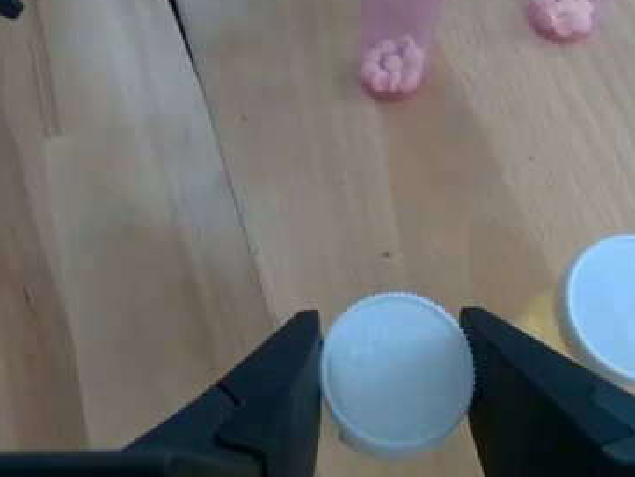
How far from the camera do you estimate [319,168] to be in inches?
6.93

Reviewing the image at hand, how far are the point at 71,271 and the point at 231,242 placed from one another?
9.0cm

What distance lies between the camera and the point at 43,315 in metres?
0.32

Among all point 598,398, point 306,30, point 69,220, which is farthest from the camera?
point 69,220

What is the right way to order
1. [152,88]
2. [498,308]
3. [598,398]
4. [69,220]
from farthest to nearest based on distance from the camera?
[152,88] > [69,220] > [498,308] > [598,398]

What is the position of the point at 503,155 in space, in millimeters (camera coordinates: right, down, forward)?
(58, -26, 175)

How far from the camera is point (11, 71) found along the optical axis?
1.209 ft

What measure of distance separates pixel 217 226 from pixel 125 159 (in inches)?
2.82

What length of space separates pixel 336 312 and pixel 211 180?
197 mm

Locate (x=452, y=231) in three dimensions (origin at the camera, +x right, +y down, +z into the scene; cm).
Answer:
(4.0, -0.2, 16.8)

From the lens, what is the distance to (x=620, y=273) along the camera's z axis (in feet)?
0.32

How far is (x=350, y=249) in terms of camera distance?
0.17 meters

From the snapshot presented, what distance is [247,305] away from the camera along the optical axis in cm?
31.3

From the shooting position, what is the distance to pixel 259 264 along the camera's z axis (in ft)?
0.55

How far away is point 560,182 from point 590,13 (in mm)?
61

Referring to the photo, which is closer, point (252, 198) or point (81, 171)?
point (252, 198)

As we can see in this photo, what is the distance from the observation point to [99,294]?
0.32 m

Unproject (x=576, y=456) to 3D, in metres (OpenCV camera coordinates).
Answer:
(0.029, 0.024, 0.061)

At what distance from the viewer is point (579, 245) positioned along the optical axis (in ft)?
0.54

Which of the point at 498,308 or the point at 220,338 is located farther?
the point at 220,338

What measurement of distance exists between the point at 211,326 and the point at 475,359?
234 mm

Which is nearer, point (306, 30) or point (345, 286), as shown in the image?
point (345, 286)
